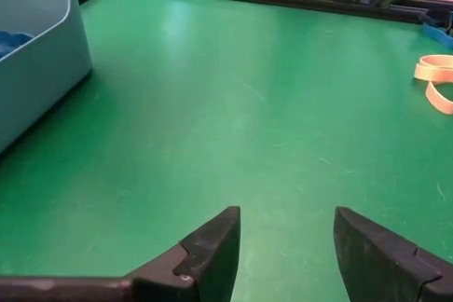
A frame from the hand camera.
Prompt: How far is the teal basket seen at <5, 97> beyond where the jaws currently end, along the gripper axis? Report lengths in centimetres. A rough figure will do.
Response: 17cm from the fingertips.

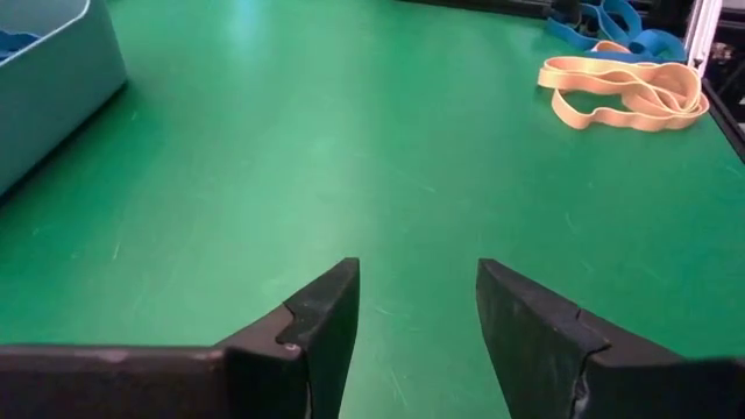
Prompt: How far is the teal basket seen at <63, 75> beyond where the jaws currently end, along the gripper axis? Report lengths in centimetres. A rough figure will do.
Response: 20cm from the fingertips.

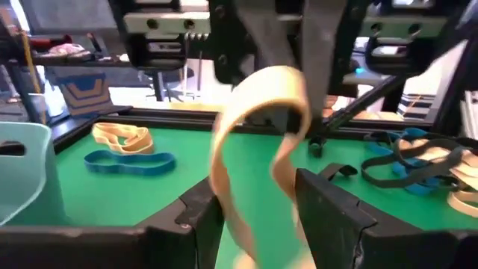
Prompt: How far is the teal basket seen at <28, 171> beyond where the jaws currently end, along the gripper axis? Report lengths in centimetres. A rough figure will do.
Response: 15cm from the fingertips.

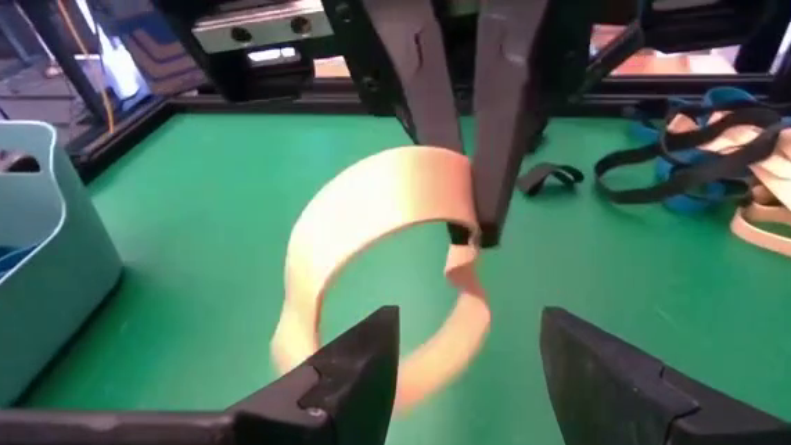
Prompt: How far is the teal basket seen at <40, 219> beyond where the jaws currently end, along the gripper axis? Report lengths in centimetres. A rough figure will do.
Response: 26cm from the fingertips.

